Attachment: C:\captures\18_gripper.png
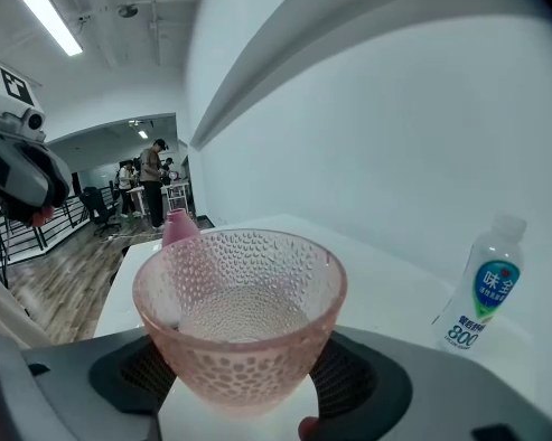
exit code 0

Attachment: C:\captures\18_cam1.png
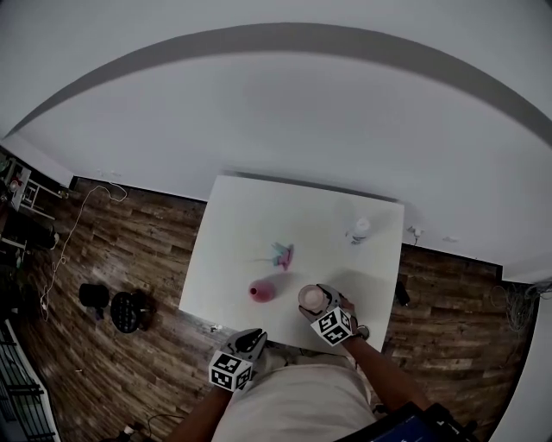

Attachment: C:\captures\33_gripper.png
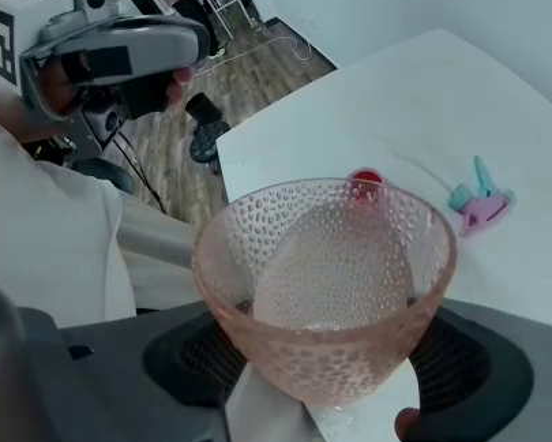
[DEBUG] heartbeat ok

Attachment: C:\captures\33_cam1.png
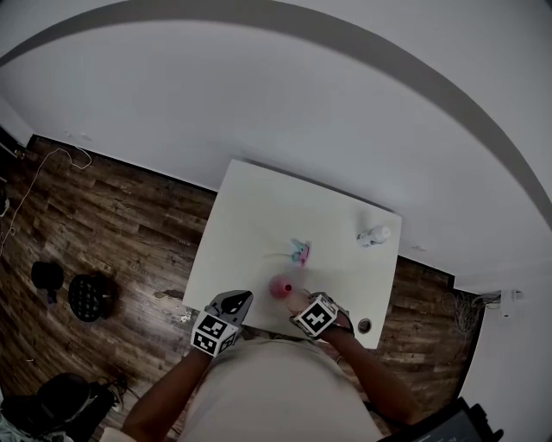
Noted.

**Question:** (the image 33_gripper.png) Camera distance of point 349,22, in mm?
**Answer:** 720 millimetres

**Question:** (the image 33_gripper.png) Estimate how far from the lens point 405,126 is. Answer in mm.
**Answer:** 255 millimetres

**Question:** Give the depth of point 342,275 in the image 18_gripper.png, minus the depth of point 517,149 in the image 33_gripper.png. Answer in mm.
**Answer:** -91 millimetres

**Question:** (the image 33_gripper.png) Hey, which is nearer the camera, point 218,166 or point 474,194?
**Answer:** point 474,194

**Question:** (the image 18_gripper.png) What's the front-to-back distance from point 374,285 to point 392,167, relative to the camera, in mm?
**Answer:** 109 millimetres

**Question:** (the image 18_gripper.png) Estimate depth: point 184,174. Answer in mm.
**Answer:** 4019 millimetres

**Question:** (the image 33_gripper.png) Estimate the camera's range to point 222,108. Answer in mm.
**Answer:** 1866 millimetres

